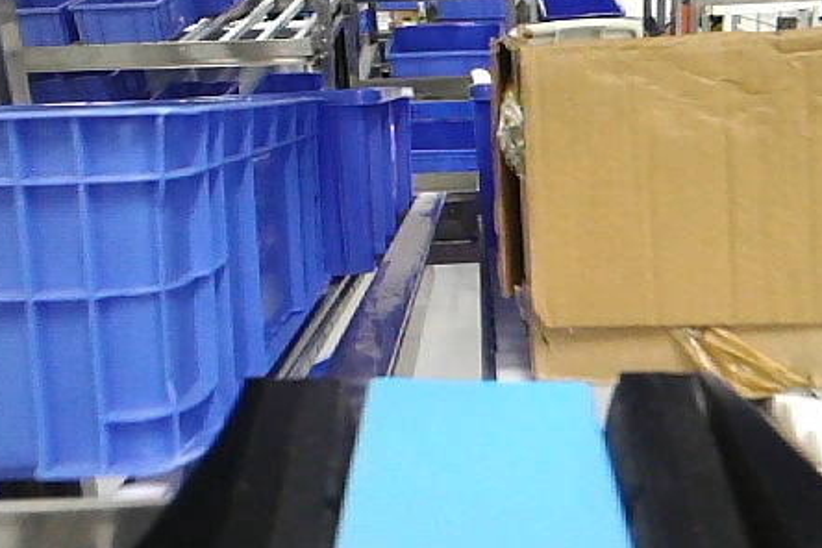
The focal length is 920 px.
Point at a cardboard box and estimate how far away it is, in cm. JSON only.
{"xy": [772, 189], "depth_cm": 46.3}
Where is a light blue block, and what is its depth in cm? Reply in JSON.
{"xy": [480, 491], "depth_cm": 9.2}
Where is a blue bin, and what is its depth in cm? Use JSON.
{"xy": [89, 282], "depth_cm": 37.2}
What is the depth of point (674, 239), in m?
0.471
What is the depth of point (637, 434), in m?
0.098
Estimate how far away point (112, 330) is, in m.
0.382
